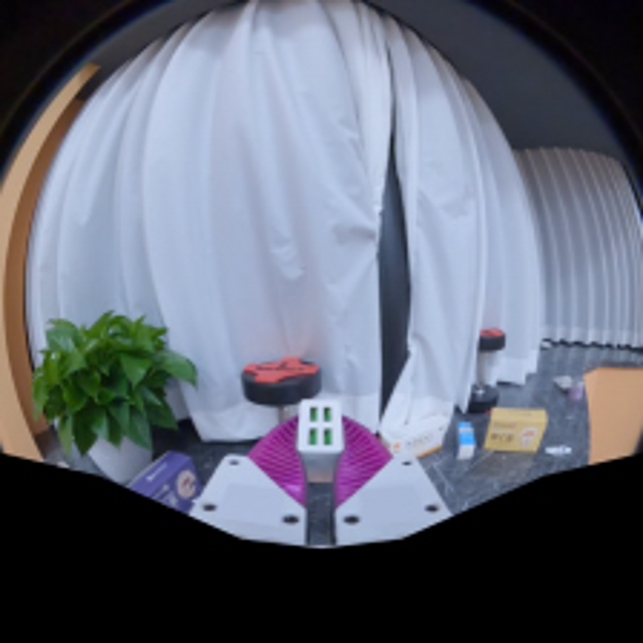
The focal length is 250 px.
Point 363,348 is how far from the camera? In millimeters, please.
538 millimeters
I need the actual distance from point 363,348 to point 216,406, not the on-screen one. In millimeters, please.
373 millimeters
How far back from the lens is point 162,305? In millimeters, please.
437 millimeters
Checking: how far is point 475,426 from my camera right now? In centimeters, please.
60.7 centimeters
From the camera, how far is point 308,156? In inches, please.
15.3 inches
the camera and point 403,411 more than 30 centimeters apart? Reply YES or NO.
YES
